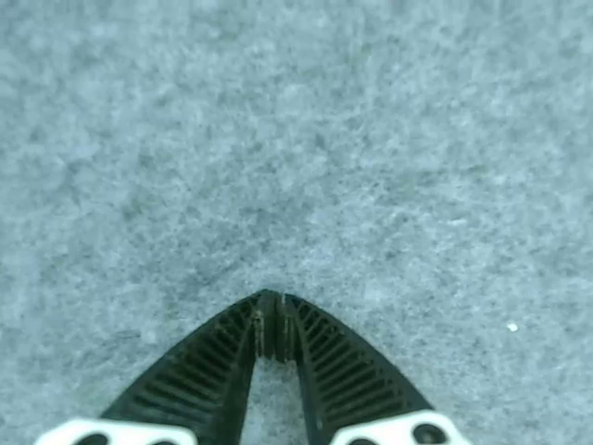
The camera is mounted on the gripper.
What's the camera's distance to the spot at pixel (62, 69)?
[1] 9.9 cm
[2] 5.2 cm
[1]
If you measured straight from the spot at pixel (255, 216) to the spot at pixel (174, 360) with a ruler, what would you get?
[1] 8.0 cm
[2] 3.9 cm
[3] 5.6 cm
[2]
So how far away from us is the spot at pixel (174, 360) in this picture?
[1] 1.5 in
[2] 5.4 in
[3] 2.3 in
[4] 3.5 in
[4]
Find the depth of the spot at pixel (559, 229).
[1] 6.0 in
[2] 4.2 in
[2]
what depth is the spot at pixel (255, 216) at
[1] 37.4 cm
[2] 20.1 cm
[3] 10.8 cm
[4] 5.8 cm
[3]
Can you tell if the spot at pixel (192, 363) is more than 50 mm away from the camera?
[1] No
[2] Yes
[2]
